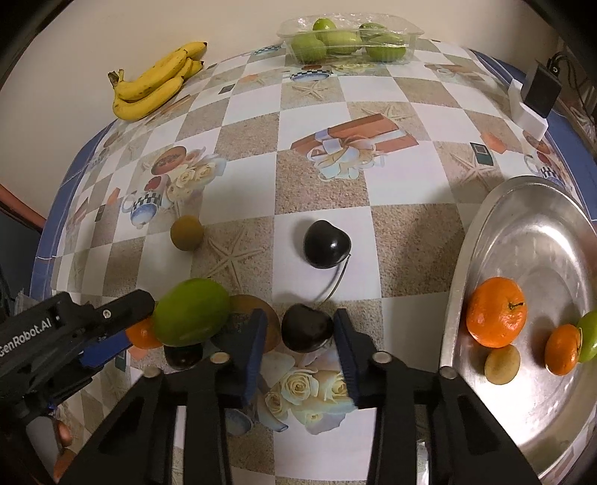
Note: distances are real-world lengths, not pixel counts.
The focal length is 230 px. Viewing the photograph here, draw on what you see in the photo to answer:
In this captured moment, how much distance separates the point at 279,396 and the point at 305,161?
16.9 centimetres

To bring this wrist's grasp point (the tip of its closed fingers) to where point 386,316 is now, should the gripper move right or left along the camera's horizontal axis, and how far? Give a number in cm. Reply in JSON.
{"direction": "right", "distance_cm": 5.1}

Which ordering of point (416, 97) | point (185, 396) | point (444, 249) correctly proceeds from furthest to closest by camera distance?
1. point (416, 97)
2. point (444, 249)
3. point (185, 396)

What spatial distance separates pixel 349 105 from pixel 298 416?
25.9cm

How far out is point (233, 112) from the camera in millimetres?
217

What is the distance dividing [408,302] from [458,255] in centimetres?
4.9

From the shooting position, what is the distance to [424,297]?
0.122 metres

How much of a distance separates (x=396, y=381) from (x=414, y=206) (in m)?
0.119

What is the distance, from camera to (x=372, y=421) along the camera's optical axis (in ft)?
0.343

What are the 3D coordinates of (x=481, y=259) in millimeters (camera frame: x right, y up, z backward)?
(115, -2, -108)

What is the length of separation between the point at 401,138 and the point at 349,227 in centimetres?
9.7

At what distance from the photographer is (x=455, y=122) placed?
0.511 feet

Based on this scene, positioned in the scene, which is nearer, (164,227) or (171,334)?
(171,334)

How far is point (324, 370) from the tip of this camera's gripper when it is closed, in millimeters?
34

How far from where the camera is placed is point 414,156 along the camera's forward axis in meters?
0.153

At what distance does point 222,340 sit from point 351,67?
1.074 feet

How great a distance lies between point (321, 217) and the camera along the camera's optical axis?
0.153 meters

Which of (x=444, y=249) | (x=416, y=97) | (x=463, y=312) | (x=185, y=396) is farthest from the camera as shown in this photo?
(x=416, y=97)

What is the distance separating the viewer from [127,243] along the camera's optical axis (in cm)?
19.2

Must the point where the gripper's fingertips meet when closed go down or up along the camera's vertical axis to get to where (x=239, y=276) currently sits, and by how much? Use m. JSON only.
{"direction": "up", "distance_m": 0.023}

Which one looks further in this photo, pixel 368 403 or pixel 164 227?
pixel 164 227

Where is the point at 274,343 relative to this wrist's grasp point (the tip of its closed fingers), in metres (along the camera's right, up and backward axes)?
(-0.015, -0.017, -0.004)

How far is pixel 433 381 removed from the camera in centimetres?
6.4

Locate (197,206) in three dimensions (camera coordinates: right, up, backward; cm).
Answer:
(-8.6, 4.3, -18.1)

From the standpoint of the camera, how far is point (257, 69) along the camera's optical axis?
0.252 meters

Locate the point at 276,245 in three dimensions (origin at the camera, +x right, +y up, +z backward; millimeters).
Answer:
(-14, 7, -153)

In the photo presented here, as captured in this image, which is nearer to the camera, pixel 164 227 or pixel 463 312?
pixel 463 312
